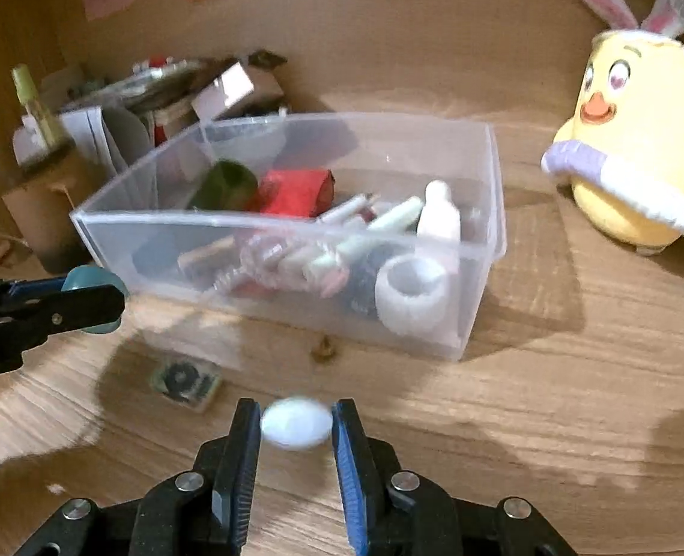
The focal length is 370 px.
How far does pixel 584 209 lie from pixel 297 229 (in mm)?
229

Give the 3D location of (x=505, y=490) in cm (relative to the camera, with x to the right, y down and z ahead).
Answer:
(7.0, 8.3, 12.1)

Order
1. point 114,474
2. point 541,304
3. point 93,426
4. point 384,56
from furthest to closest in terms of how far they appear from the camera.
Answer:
point 384,56, point 541,304, point 93,426, point 114,474

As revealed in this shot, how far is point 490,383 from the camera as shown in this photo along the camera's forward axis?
0.162 meters

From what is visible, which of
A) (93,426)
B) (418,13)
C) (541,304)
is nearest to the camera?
(93,426)

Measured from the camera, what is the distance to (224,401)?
0.166 meters

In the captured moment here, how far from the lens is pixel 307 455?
0.468 ft

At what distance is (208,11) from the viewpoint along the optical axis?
30.6 cm

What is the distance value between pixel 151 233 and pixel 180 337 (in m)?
0.064

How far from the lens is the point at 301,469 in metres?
0.138

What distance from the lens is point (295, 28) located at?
31.2 centimetres

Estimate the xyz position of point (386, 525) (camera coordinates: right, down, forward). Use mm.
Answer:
(11, 50, 63)

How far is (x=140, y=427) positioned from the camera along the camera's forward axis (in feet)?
0.511

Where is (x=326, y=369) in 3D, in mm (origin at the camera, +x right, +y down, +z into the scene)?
(-7, 45, 178)

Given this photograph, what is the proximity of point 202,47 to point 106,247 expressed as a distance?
11.00 inches

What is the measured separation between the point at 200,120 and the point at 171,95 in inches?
1.62

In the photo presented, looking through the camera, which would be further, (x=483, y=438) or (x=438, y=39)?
(x=438, y=39)

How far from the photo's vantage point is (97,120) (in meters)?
0.255

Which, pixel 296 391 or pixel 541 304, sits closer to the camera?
pixel 296 391

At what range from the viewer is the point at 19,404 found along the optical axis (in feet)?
0.546

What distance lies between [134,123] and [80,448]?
0.961 feet

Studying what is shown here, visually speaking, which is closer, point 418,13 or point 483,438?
point 483,438

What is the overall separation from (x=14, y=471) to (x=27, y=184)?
0.221 m
